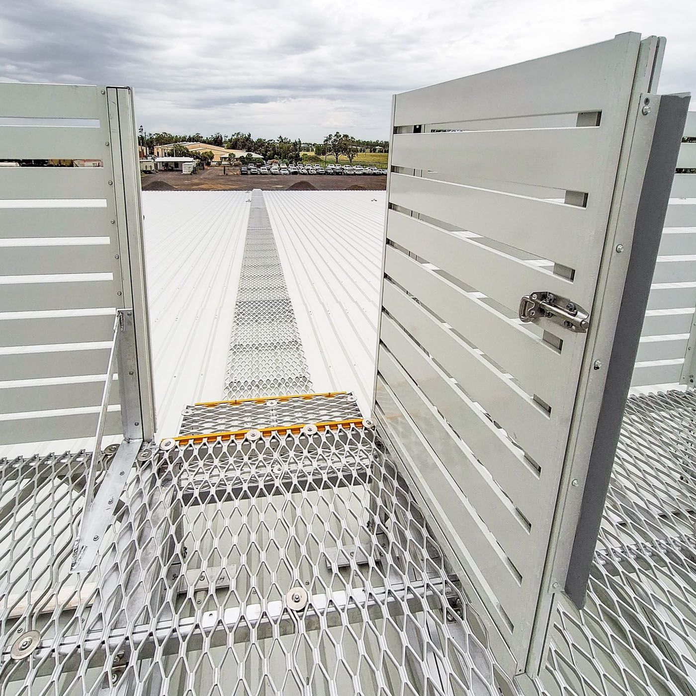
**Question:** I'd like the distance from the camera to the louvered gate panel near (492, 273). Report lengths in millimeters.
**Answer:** 1258 mm

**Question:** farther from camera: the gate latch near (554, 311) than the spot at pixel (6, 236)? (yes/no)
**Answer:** no

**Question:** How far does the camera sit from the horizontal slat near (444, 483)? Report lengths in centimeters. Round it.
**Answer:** 146 cm

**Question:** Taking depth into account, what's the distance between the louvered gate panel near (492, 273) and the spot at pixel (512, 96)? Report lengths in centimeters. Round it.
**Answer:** 33 cm

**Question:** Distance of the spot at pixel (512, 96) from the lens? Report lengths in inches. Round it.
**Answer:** 47 in

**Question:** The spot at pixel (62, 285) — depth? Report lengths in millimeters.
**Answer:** 1675 mm

